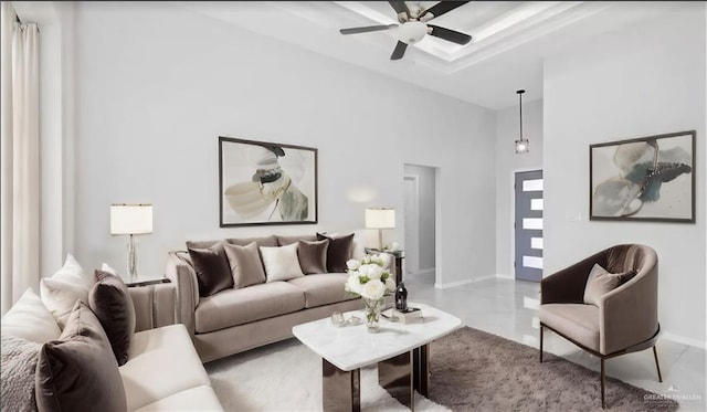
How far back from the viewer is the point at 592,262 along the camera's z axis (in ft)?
9.60

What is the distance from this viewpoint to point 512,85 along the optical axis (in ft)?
16.0

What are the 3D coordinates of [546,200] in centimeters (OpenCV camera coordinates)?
(224, -6, 400)

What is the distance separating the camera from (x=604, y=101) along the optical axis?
3.54 metres

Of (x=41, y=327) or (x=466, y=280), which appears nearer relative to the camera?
(x=41, y=327)

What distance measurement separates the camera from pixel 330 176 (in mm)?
4285

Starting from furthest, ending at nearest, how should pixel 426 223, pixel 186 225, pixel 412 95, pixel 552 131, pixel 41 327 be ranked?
pixel 426 223
pixel 412 95
pixel 552 131
pixel 186 225
pixel 41 327

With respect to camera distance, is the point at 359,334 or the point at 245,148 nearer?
the point at 359,334

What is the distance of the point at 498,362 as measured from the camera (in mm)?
2602

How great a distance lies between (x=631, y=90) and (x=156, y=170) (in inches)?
181

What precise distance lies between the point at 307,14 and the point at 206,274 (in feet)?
8.01

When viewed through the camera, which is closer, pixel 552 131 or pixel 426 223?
pixel 552 131

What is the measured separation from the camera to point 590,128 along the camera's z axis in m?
3.64

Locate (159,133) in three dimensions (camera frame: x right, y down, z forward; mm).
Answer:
(-1773, -667, 3146)

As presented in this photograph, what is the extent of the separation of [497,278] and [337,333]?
4.61m

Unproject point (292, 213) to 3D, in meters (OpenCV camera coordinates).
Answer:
(-0.70, 0.09, 3.95)

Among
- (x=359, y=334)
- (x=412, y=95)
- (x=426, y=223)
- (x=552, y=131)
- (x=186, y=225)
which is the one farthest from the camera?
(x=426, y=223)

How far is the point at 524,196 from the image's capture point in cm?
571

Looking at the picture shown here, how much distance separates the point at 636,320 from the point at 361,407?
6.03 feet

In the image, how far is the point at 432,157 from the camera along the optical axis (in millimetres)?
5285

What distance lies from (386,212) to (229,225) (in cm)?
184

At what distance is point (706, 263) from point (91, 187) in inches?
207

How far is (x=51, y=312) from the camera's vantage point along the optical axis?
1.72m
